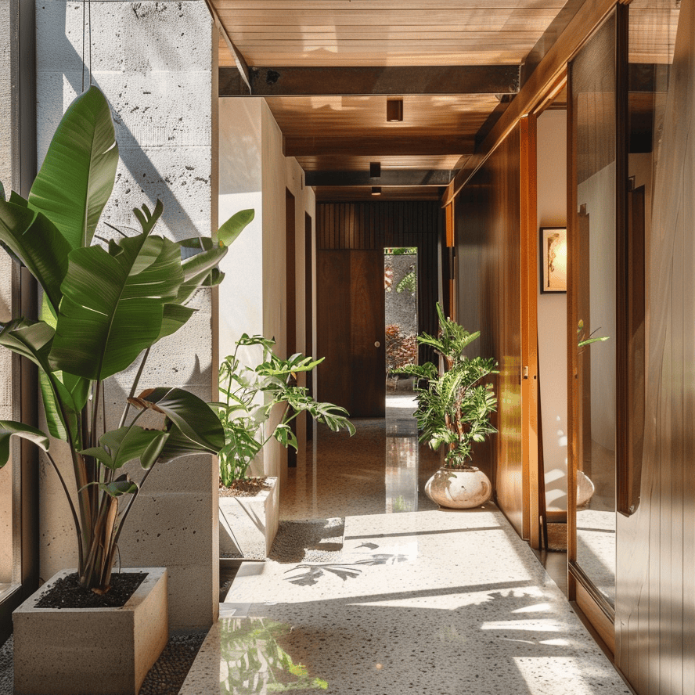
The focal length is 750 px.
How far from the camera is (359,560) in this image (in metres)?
4.05

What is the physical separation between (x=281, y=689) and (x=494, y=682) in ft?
2.41

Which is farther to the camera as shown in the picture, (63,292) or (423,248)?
(423,248)

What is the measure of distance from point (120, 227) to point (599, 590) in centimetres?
248

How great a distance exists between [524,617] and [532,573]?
2.03ft

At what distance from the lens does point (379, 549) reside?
426 cm

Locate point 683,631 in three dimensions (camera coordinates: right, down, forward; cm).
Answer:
(90, 76, 202)

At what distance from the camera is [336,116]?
5.69 meters

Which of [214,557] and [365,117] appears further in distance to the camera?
[365,117]

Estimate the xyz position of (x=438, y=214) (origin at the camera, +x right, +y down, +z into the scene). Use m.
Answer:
(1.21, -1.77, 9.87)

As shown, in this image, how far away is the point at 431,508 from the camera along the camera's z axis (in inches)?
208

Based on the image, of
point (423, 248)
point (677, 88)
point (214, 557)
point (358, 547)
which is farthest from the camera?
point (423, 248)

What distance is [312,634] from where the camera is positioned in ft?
9.97

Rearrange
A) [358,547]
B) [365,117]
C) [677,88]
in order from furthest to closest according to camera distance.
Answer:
1. [365,117]
2. [358,547]
3. [677,88]

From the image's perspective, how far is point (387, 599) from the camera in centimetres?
346

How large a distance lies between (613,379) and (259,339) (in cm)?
218

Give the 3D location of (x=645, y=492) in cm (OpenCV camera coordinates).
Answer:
(93, 45, 235)

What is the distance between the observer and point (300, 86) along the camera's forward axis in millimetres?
4393

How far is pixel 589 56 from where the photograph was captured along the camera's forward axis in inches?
118

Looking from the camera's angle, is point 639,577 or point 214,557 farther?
point 214,557

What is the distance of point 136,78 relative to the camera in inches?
126

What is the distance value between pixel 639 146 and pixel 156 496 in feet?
7.59

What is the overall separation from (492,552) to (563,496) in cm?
91
